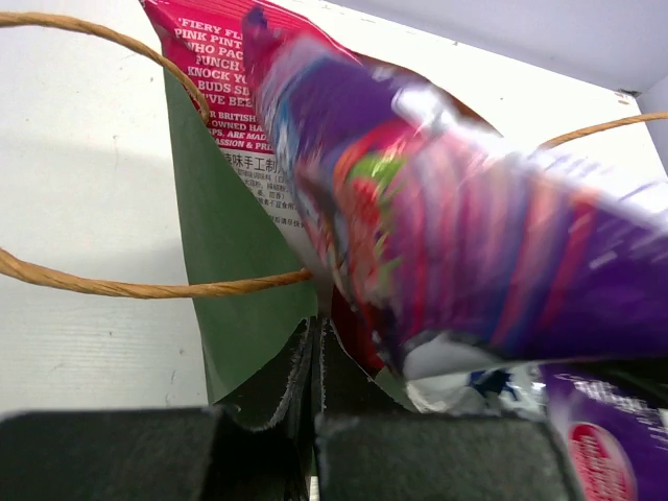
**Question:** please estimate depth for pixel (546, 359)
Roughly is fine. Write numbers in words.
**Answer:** eighty-eight millimetres

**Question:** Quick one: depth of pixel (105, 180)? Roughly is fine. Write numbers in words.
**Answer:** four hundred four millimetres

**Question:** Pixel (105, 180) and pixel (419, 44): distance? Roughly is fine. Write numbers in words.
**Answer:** five hundred eighteen millimetres

